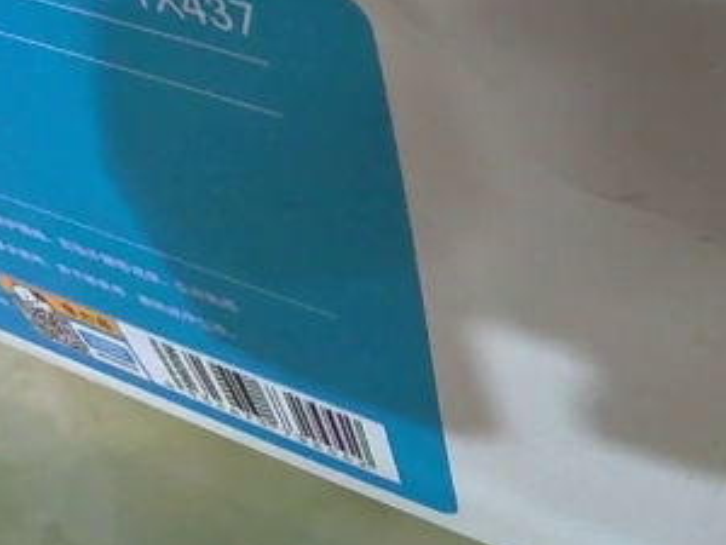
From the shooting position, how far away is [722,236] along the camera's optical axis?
71 millimetres

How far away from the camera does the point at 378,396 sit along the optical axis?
0.127m

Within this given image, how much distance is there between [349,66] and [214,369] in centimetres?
7.9

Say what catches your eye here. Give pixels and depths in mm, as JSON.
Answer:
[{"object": "white box", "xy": [719, 151], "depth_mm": 63}]

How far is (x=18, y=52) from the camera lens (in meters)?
0.104

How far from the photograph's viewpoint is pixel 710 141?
2.49 inches

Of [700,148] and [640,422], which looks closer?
[700,148]

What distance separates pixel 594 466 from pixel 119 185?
67 millimetres

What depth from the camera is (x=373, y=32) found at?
0.072 metres

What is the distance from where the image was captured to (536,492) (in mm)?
128

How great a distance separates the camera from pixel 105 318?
0.503 ft

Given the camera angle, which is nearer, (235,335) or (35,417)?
(235,335)

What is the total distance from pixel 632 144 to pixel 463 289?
0.107 feet

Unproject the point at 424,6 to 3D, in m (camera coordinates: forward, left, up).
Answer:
(0.067, -0.004, 0.019)

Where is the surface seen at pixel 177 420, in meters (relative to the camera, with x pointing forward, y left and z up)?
(0.191, 0.036, -0.029)

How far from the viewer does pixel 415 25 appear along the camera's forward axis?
6.9cm

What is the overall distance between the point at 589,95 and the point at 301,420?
0.092 meters

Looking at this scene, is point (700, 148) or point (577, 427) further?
point (577, 427)
